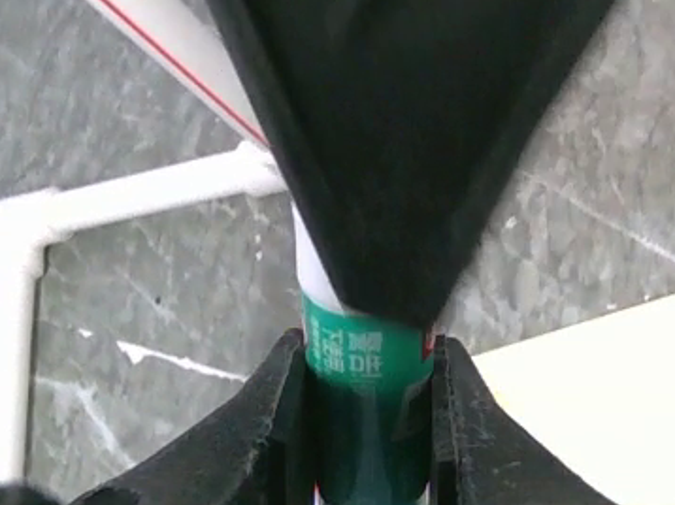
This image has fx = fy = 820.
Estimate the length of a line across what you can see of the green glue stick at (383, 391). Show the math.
True size ≈ 1.8 cm
Opposite edges: (309, 398), (426, 388)
Size in pixels = √((426 - 309)² + (398 - 388)²) = 117 px
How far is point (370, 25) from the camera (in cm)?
7.9
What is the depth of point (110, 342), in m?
0.477
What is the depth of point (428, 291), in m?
0.098
